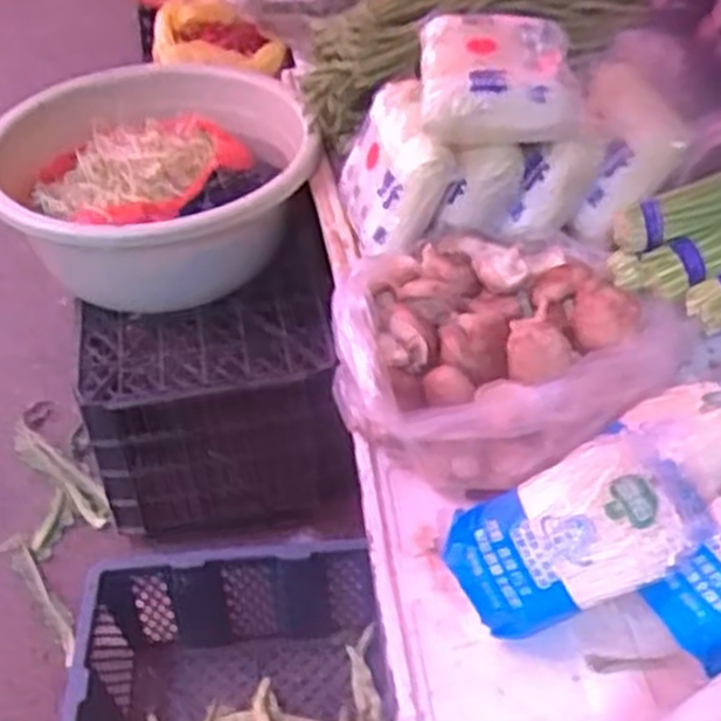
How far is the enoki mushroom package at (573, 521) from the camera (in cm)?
66.5
